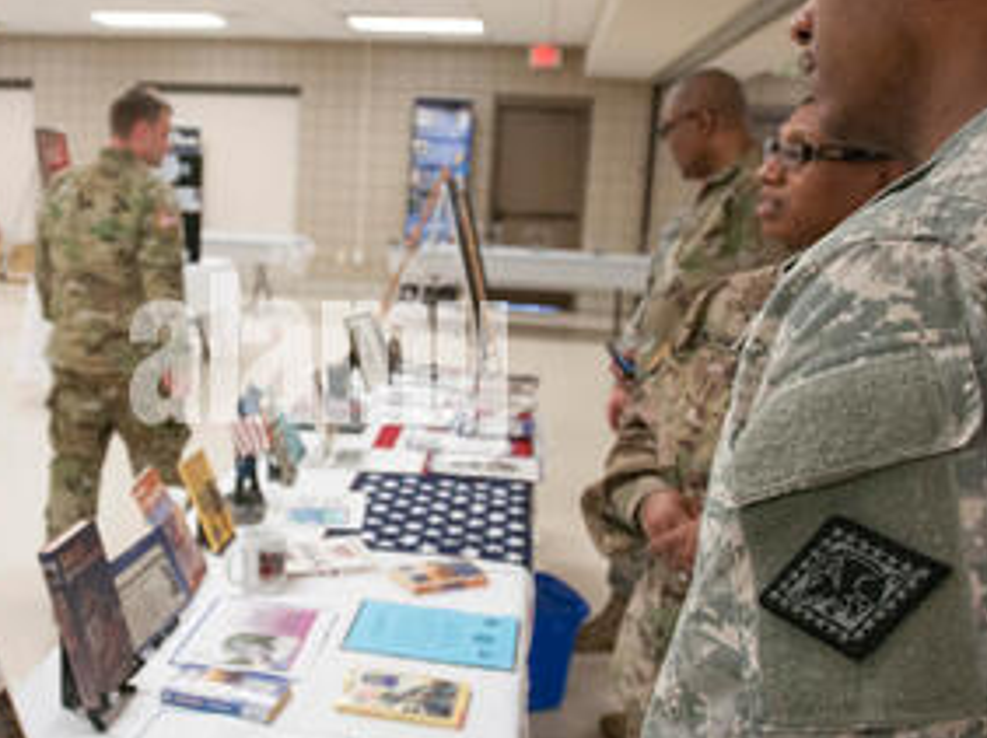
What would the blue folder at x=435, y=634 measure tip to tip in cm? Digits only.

23

